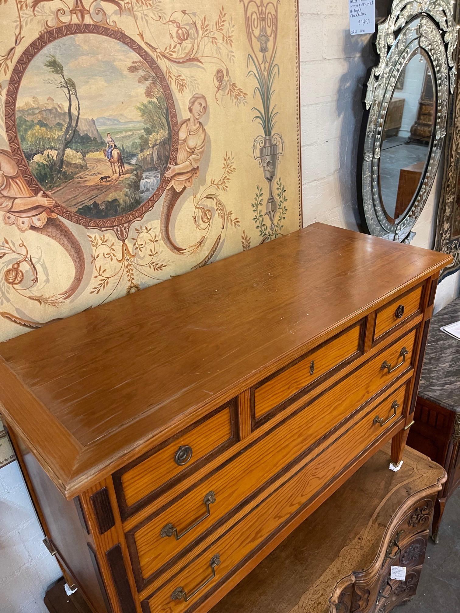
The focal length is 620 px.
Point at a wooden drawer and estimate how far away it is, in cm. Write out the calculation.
Location: (256, 467)
Opposite edges: (134, 562), (413, 342)
Apparent size = sqrt((413 - 134)^2 + (562 - 342)^2) = 355 px
True size: about 86.3 cm
Distance from the camera = focal length * true size / apparent size = 620 * 86.3 / 355 = 150.7 cm
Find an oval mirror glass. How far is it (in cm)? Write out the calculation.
Location: (407, 137)
Opposite edges: (392, 223), (422, 49)
Apparent size = sqrt((422 - 392)^2 + (223 - 49)^2) = 177 px
True size: about 72.5 cm
Distance from the camera = focal length * true size / apparent size = 620 * 72.5 / 177 = 254.0 cm
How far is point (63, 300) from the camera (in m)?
1.64
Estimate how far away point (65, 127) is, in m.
1.52
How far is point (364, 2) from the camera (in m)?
2.05
